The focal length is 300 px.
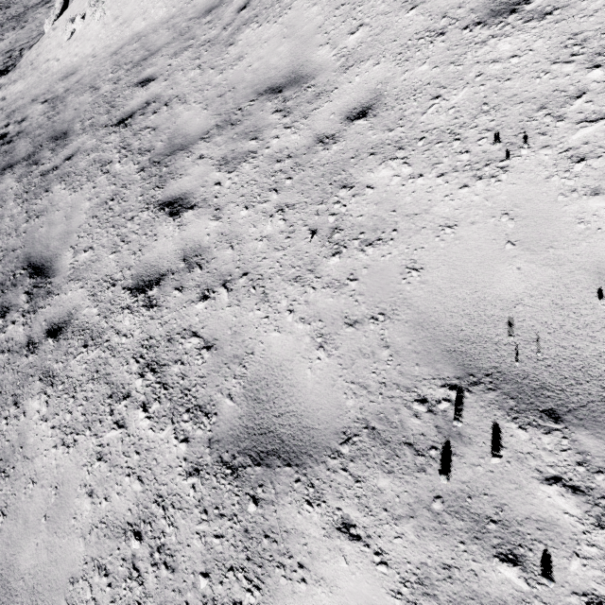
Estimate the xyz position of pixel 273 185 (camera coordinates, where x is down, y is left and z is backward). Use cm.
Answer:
(-121, 30, -312)

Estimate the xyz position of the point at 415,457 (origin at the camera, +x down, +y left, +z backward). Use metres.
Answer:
(0.89, -0.65, -1.73)

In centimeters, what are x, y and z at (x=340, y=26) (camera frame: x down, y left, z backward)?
(-313, -44, -344)

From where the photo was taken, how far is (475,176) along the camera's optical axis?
2.18 m

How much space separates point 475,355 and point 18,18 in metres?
54.5

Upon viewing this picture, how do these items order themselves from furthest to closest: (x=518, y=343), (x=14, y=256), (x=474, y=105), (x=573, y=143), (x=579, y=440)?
1. (x=14, y=256)
2. (x=474, y=105)
3. (x=573, y=143)
4. (x=518, y=343)
5. (x=579, y=440)

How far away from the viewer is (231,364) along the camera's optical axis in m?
2.46

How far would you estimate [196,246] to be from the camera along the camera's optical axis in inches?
126

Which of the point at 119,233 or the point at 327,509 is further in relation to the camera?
the point at 119,233

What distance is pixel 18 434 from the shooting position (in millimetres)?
3080

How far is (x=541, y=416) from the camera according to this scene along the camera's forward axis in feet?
5.18

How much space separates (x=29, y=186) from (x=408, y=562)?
8.18 metres

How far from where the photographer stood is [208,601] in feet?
6.02

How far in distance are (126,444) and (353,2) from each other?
514cm

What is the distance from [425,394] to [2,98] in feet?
64.8

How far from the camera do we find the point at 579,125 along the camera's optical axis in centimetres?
196

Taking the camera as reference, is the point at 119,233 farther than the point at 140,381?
Yes

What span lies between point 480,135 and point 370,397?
6.85 feet

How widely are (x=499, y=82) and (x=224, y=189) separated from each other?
266 cm

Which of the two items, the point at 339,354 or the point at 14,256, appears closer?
the point at 339,354

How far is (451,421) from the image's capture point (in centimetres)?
174

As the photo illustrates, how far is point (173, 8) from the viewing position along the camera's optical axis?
707 cm

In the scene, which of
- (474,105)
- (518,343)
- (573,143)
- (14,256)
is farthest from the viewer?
(14,256)
